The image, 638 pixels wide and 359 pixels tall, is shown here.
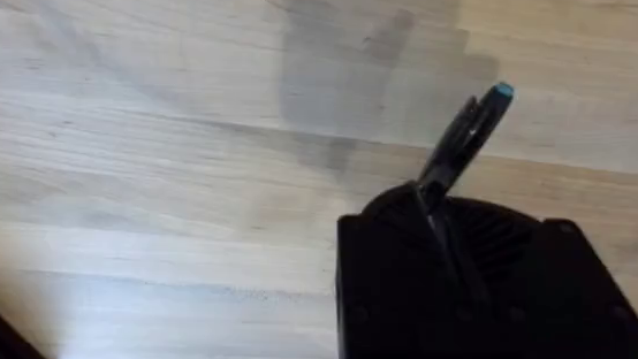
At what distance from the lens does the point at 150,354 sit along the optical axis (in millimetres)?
358

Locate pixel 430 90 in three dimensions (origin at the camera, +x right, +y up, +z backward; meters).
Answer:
(0.061, 0.049, -0.227)

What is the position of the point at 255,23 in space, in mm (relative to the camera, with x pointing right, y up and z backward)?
(-31, 76, -206)

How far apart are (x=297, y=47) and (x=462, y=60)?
86 mm

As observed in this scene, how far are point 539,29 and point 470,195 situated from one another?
0.349 ft

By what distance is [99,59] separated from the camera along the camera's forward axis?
0.216m

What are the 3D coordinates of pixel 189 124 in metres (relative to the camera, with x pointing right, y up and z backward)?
(-0.073, 0.031, -0.238)

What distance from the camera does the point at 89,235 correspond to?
0.927 feet

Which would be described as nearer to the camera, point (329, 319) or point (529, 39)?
point (529, 39)

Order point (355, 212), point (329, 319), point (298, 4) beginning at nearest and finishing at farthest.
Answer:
point (298, 4)
point (355, 212)
point (329, 319)

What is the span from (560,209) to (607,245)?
57 mm

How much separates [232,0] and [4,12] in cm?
10.8

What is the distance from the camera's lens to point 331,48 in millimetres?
214

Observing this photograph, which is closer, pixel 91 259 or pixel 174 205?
pixel 174 205

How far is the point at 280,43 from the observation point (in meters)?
0.212

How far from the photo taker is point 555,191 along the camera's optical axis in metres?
0.268

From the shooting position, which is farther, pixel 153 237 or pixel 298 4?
pixel 153 237

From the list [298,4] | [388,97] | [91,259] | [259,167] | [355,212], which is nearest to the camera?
[298,4]

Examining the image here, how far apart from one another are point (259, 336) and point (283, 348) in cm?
2.5

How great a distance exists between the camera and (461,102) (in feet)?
0.760

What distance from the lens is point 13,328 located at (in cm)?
33.4

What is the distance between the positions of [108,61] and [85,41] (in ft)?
0.043

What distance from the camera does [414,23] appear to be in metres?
0.207
